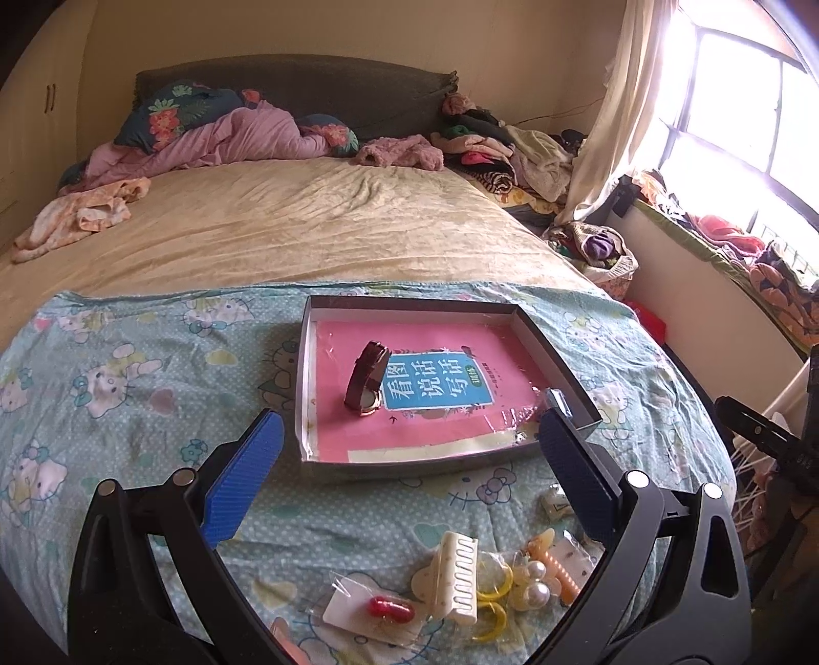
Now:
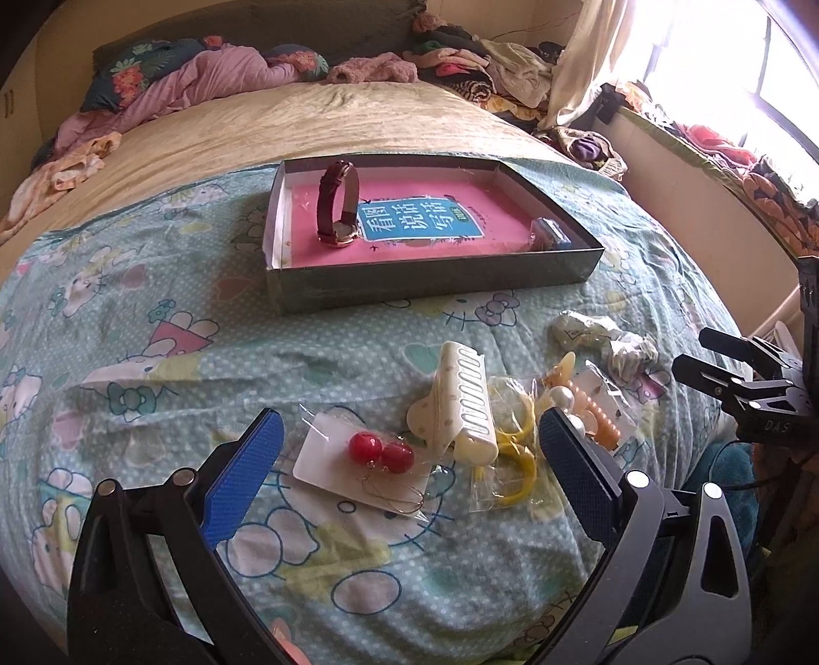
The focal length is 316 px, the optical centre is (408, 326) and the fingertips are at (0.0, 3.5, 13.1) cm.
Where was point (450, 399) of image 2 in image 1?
[446, 585]
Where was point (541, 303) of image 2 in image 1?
[535, 475]
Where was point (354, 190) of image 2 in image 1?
[383, 369]
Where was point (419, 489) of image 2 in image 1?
[415, 631]
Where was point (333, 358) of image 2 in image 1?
[356, 536]
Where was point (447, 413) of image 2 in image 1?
[443, 596]
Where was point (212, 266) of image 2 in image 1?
[242, 416]
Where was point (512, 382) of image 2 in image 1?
[498, 558]
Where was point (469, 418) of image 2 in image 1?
[458, 600]
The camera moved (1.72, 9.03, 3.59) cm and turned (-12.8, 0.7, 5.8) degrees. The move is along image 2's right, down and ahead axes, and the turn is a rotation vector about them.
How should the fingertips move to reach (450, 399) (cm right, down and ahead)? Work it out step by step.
Same point in image 1: (446, 585)
Lens distortion: too large to triangulate
Depth ≈ 14.8 cm
Right of the camera = (x − centre x) × depth / focal length = (450 − 408) × 14.8 / 316 = 2.0 cm
Down from the camera = (y − centre y) × depth / focal length = (399 − 326) × 14.8 / 316 = 3.4 cm
From the fingertips = (right, down, depth) − fingertips = (2.0, 3.4, 14.8) − (0.0, 3.5, 13.1) = (2.0, -0.1, 1.7) cm
Between the fingers? no
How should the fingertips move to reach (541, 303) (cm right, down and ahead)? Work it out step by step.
Same point in image 1: (535, 475)
Lens distortion: too large to triangulate
Depth ≈ 25.5 cm
Right of the camera ≈ 11.4 cm
Down from the camera ≈ -2.0 cm
From the fingertips = (right, down, depth) − fingertips = (11.4, -2.0, 25.5) − (0.0, 3.5, 13.1) = (11.4, -5.5, 12.4) cm
Between the fingers? no
